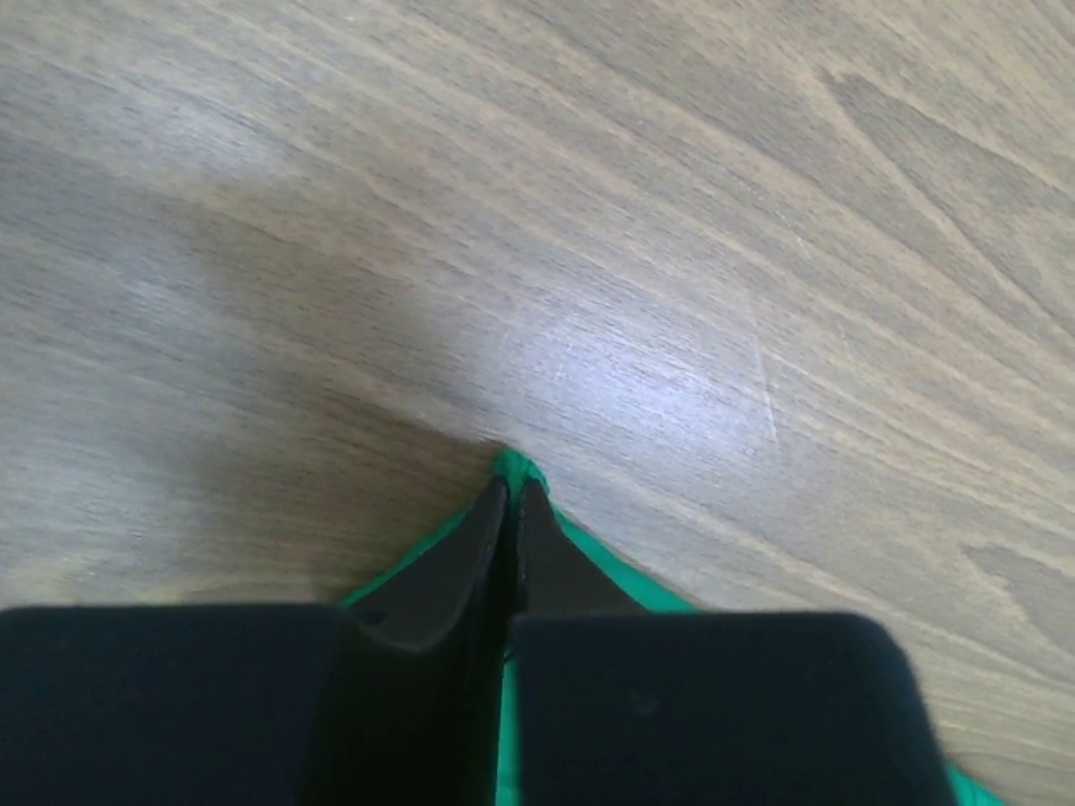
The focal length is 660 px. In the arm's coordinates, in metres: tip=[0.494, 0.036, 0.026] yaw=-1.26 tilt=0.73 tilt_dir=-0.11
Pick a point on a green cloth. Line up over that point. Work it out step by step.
Green cloth: at (513, 465)
Spot straight below the gripper: (504, 484)
Gap right in the picture ≈ 0.002 m
Gap up in the picture ≈ 0.005 m
Picture right, in the arm's axes = (cos(yaw), sin(yaw)) = (cos(-1.26), sin(-1.26)) = (0.306, -0.952)
Picture up, in the arm's axes = (-sin(yaw), cos(yaw)) = (0.952, 0.306)
Move = gap right · picture right + gap up · picture up = 0.002 · (0.306, -0.952) + 0.005 · (0.952, 0.306) = (0.005, 0.000) m
New position = tip + move = (0.494, 0.036) + (0.005, 0.000) = (0.499, 0.036) m
Distance to move = √(0.005² + 0.000²) = 0.005 m
Already lined up (within 0.02 m)? 0.005 < 0.02, so yes
